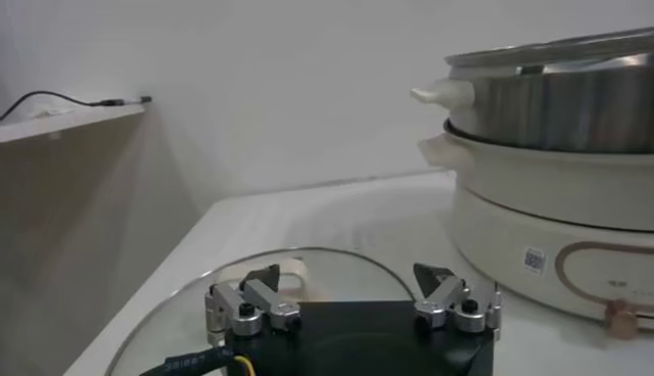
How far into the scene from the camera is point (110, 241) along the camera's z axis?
2.411 ft

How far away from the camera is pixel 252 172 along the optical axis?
0.680m

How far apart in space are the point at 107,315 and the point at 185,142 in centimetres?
49.0

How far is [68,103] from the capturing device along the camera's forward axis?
0.585 metres

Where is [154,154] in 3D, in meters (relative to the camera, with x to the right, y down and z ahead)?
(-0.352, -0.073, 0.670)

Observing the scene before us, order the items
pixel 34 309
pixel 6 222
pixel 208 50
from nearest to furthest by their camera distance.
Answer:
1. pixel 208 50
2. pixel 6 222
3. pixel 34 309

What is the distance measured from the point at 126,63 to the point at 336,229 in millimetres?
497

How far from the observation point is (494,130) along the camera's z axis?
0.282 meters

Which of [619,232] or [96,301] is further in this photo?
[96,301]

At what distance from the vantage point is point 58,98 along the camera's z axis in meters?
0.601

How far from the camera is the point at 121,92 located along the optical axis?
2.071 feet

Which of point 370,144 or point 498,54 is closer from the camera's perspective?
point 498,54

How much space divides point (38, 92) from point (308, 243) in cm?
51.0

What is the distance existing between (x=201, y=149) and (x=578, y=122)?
0.612 m

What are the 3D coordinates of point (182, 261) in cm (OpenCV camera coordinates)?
(-20.7, 9.8, 46.8)

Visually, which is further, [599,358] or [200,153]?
[200,153]

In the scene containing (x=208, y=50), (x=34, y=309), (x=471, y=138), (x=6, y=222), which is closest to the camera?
(x=471, y=138)

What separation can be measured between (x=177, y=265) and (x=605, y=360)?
463 millimetres

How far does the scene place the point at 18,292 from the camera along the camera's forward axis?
2.573 ft

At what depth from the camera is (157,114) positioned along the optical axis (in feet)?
2.111

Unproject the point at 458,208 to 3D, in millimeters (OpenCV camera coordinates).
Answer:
(142, 20, 371)

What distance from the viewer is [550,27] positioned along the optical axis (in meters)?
0.577

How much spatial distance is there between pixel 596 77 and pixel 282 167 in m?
0.535
